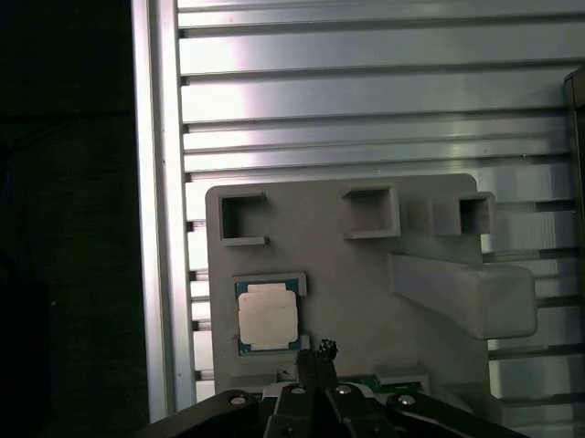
Tell me how far it is between point <197, 238> and point <176, 96>.
Options: 19.0 cm | 11.8 cm | 30.6 cm
Answer:
11.8 cm
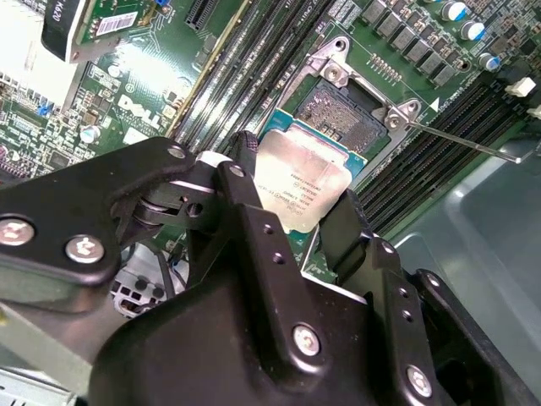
Tell me how far it is between point <342, 228> and point <117, 326>.
Options: 17.9 cm | 31.7 cm | 5.7 cm | 10.1 cm
Answer:
10.1 cm
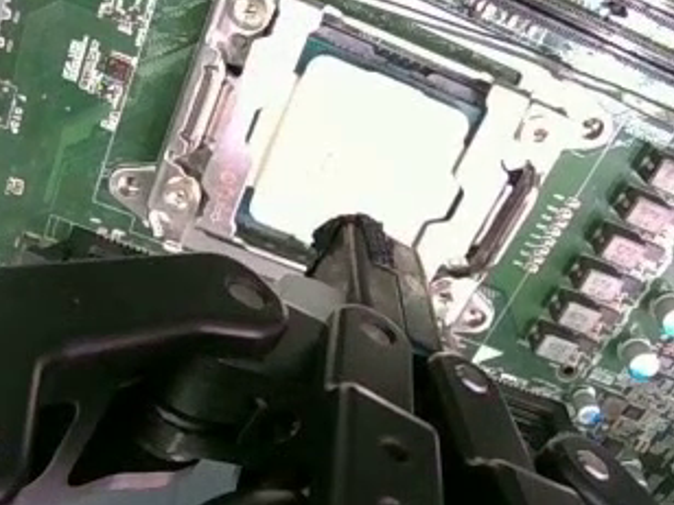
Tell me how far it is between point <469, 130> and point <635, 92>.
Options: 3.9 cm | 2.6 cm | 1.8 cm | 1.2 cm
Answer:
3.9 cm
